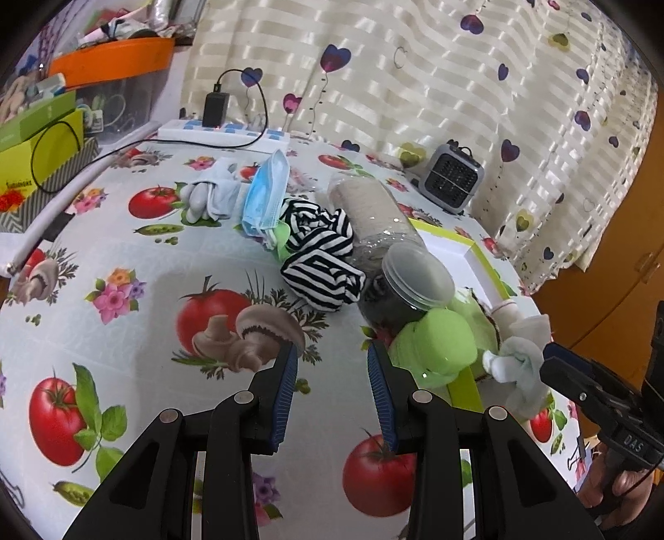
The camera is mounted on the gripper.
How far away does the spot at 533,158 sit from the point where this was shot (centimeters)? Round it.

Close to 40 centimeters.

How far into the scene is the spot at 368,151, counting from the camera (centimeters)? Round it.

It's roughly 52 centimeters from the lens.

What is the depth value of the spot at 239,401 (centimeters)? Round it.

Maybe 7 centimeters.

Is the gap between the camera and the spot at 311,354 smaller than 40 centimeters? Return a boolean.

true

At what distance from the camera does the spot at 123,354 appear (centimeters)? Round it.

12 centimeters or so.

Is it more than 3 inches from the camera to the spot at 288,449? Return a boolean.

true

